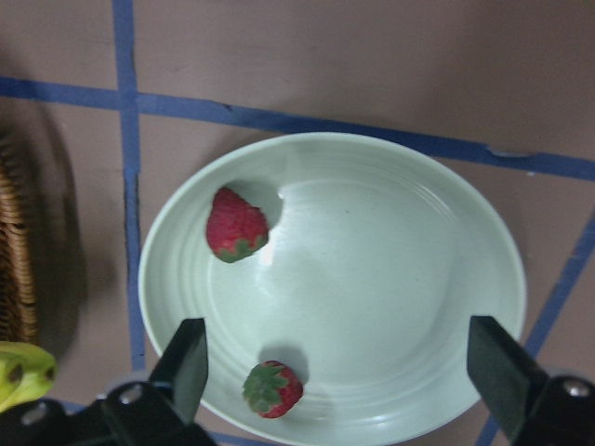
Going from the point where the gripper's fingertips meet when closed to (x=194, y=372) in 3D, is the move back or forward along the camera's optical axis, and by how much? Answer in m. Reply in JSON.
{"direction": "back", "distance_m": 0.031}

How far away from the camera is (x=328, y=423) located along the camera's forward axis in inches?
10.70

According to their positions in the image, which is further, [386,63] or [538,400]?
[386,63]

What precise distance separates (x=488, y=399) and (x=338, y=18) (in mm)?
155

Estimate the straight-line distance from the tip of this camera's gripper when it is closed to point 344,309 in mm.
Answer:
87

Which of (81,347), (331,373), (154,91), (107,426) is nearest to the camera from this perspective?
(107,426)

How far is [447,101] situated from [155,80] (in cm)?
13.6

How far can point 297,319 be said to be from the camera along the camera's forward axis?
0.251 m

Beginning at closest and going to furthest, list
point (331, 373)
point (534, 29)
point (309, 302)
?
point (534, 29), point (309, 302), point (331, 373)

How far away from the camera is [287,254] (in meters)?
0.232

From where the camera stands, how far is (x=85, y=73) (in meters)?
0.209

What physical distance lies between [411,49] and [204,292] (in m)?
0.165

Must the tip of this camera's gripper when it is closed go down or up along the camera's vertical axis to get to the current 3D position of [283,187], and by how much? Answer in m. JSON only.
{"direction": "up", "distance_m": 0.055}

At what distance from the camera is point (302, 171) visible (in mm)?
205

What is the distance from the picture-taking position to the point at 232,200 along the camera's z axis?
0.684 feet

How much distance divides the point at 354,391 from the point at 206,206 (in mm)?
147

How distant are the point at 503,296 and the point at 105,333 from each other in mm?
240

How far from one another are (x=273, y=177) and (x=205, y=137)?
41mm

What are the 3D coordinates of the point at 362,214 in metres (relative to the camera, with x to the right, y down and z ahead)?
(0.029, -0.004, 0.217)

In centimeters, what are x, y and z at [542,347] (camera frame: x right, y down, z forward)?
(13.5, 7.1, 24.6)

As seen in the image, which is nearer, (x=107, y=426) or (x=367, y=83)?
(x=107, y=426)

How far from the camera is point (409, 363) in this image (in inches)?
9.96

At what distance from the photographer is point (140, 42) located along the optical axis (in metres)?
0.199

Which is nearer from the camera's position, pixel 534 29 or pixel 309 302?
pixel 534 29

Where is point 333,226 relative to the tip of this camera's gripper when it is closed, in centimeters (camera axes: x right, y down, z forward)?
(0.3, -3.6, 6.3)

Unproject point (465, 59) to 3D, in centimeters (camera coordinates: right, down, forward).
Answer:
(6.9, -6.9, 18.5)

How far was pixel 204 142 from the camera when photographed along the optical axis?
0.711 feet
